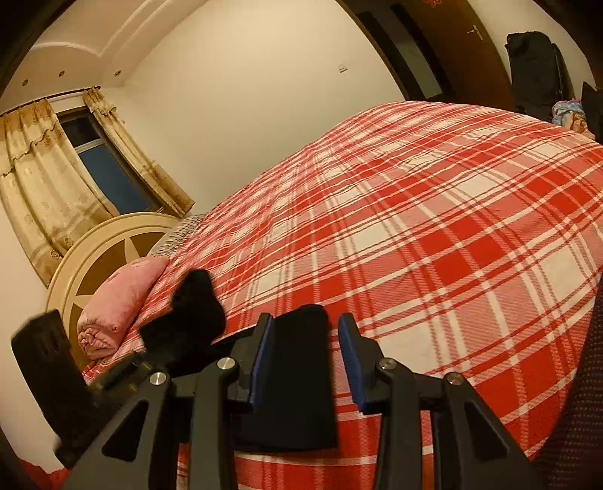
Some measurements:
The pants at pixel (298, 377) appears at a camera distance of 8 inches.
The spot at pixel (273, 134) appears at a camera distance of 80 inches.
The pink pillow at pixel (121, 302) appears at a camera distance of 29 inches.
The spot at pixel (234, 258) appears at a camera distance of 22 inches.
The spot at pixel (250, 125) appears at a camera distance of 78 inches.
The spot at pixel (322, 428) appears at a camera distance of 6 inches.
